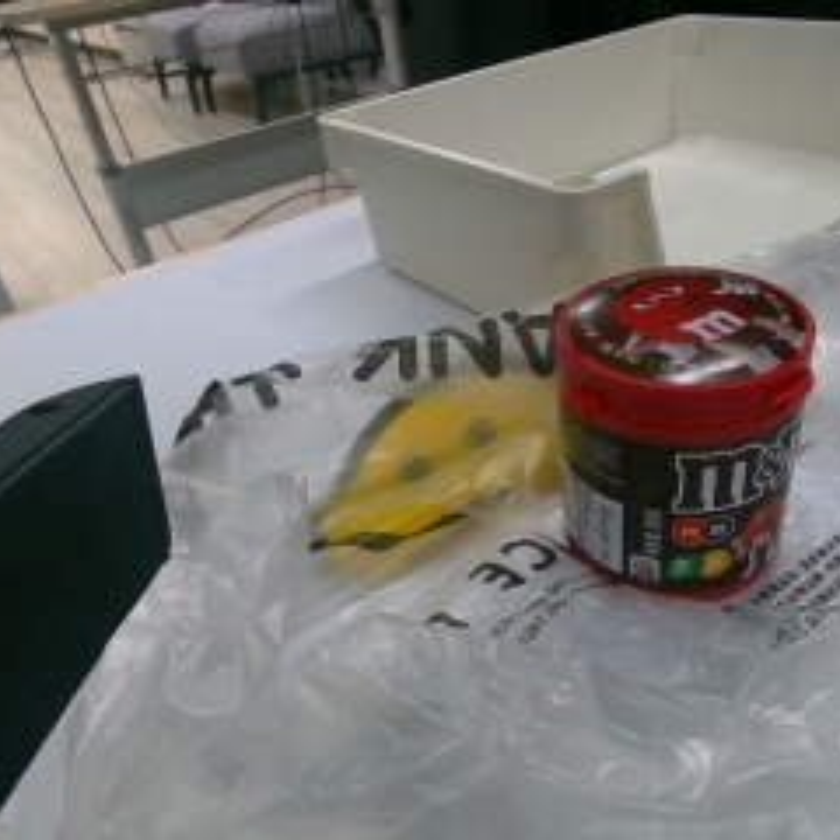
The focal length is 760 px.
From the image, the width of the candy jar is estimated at 6 centimetres.
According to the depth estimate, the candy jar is 18 centimetres from the camera.
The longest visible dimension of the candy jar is 9 centimetres.
